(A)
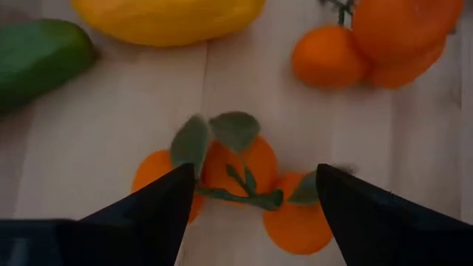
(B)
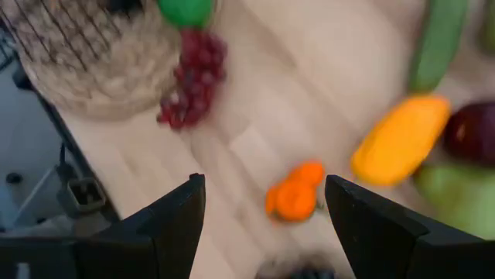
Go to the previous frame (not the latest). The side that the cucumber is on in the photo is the left.
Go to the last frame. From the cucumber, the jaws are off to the left as seen in the photo.
